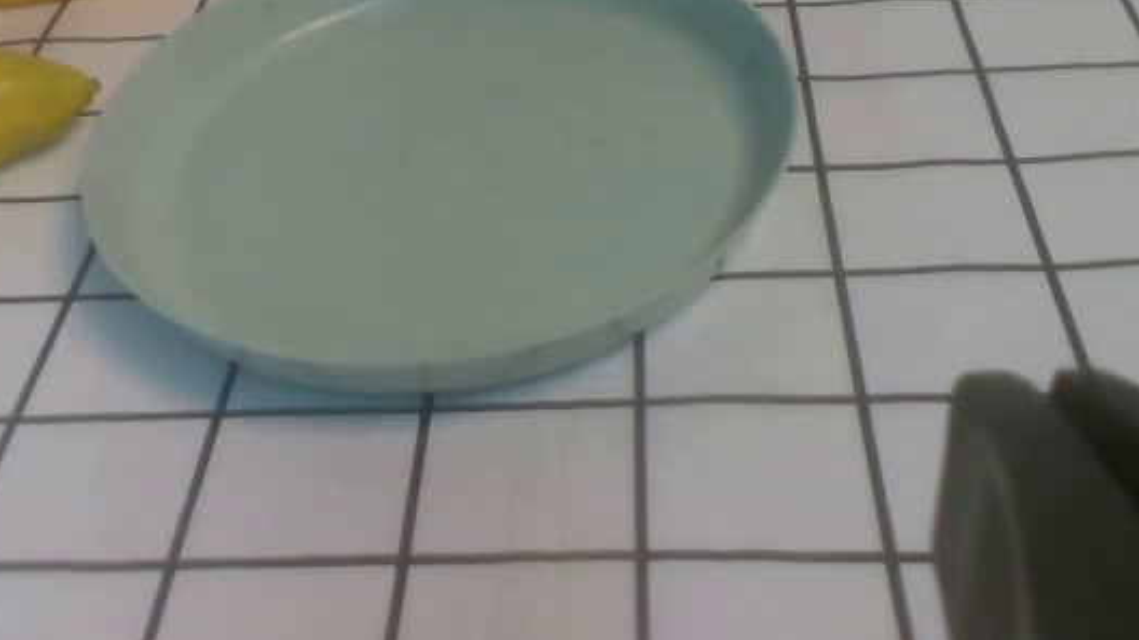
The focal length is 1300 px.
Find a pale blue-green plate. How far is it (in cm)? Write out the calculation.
Pixel: (436, 160)
Endpoints: (94, 231), (792, 91)
Span in the image = sqrt((792 - 94)**2 + (231 - 91)**2) = 712 px
Actual span ~ 18.8 cm
Distance from the camera = focal length * actual span / span in the image = 1300 * 18.8 / 712 = 34.3 cm
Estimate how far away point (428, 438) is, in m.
0.296
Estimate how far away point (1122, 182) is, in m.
0.340
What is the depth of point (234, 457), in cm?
29.7
